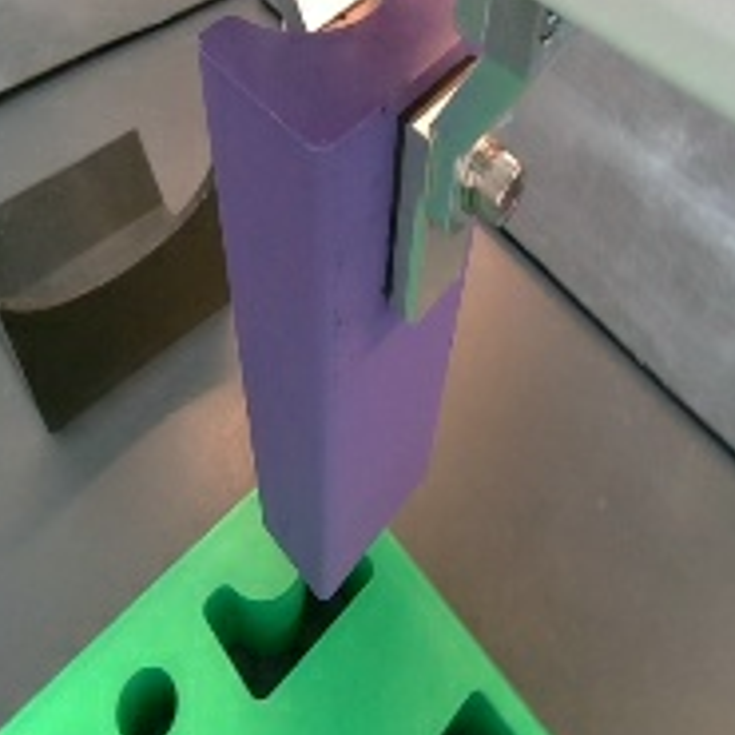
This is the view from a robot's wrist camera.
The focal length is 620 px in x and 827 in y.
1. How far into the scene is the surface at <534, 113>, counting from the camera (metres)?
Its depth is about 0.42 m.
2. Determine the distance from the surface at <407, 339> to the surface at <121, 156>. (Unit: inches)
About 11 in apart.
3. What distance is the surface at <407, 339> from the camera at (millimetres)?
The camera is 176 mm from the surface at <407, 339>.
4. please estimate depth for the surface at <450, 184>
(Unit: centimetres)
13 cm from the camera.
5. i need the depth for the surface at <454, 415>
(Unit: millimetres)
Roughly 356 mm.
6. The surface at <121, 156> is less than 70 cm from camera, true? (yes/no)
Yes.
